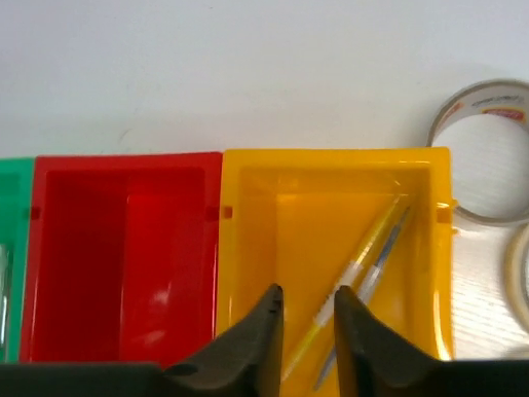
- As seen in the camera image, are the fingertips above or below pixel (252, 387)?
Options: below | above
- above
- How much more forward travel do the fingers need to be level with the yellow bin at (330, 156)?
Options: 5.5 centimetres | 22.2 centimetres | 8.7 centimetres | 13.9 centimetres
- 8.7 centimetres
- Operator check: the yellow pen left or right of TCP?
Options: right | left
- right
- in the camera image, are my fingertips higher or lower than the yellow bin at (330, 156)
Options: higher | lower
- lower
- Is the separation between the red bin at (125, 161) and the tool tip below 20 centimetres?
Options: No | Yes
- Yes
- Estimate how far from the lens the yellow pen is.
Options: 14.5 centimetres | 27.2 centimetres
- 27.2 centimetres
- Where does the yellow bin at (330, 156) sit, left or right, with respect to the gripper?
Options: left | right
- right
